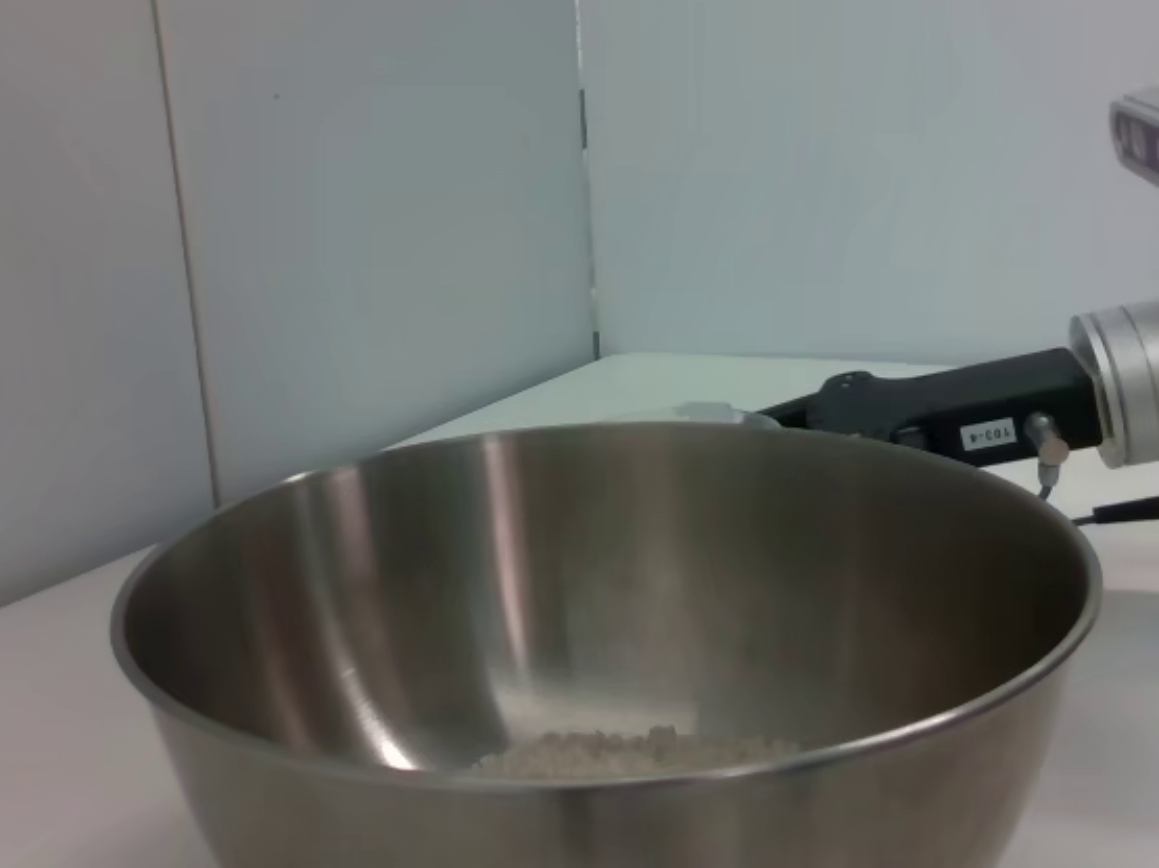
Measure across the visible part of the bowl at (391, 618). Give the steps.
Physical size: about 18.5 cm
Edge pixels: (115, 645), (1076, 645)
Apparent size = 1076 - 115 = 961 px
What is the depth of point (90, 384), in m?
0.596
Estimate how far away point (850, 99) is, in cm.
86.0
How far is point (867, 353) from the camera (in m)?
0.893
